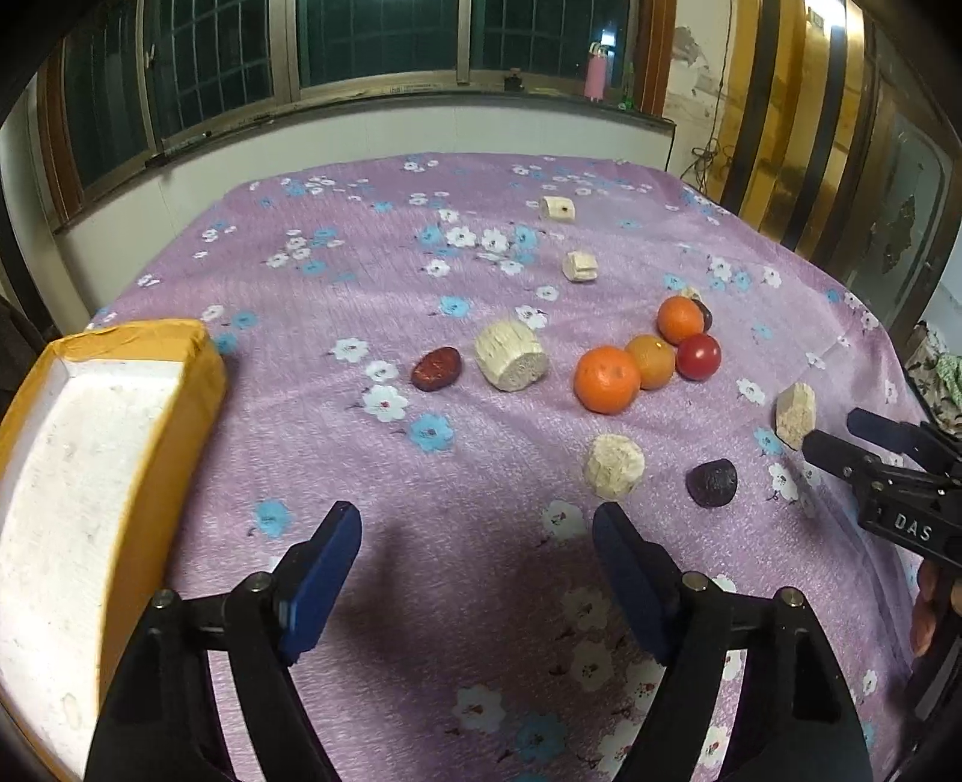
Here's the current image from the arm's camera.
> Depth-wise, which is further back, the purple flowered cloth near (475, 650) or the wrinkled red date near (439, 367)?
The wrinkled red date is more distant.
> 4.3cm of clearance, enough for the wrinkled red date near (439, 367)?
yep
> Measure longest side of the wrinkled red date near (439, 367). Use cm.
2.7cm.
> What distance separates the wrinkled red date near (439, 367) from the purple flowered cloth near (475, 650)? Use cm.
roughly 12.7cm
